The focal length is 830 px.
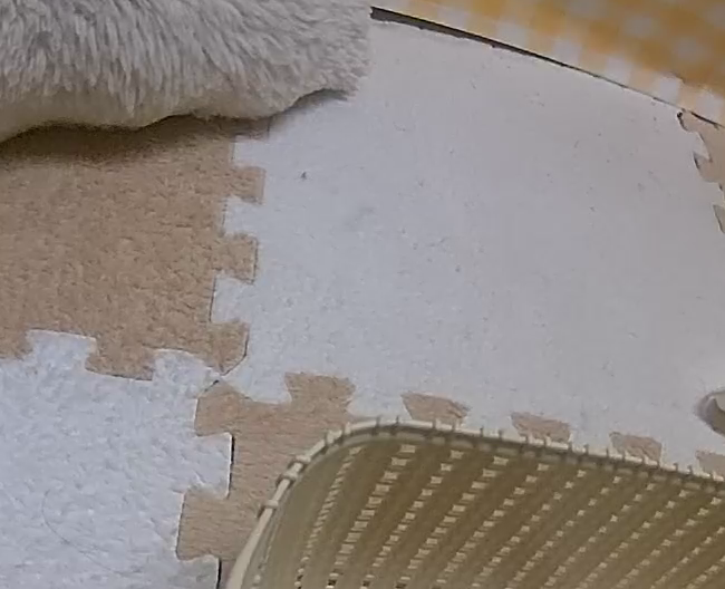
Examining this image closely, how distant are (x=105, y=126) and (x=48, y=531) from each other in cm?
20.5

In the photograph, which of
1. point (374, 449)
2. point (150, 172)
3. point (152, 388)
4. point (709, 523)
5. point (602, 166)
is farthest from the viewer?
point (602, 166)

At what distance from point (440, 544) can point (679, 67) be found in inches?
16.77

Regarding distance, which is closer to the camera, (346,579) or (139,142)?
(346,579)

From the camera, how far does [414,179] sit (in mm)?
410

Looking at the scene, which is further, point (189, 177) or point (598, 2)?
point (598, 2)

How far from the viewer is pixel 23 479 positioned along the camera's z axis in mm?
254

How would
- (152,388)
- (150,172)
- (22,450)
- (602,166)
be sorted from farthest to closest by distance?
(602,166)
(150,172)
(152,388)
(22,450)

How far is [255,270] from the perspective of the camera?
34.2 cm

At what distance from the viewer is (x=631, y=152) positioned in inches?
19.38

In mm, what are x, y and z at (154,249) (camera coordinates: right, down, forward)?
(-84, -20, 335)

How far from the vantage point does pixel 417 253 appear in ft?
1.234

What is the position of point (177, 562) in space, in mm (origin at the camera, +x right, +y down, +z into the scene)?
(-58, 85, 251)

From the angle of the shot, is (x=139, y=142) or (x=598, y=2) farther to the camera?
(x=598, y=2)

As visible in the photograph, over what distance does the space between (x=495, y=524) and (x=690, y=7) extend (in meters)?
0.397

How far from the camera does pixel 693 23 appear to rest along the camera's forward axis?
19.45 inches

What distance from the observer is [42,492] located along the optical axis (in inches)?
9.95

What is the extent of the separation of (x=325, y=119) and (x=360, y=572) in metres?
0.252

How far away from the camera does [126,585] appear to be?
24.1cm

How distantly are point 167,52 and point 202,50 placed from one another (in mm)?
16

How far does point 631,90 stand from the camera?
54.3cm

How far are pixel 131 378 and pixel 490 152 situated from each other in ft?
0.794

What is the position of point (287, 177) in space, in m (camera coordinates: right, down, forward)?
(-0.034, -0.054, 0.385)
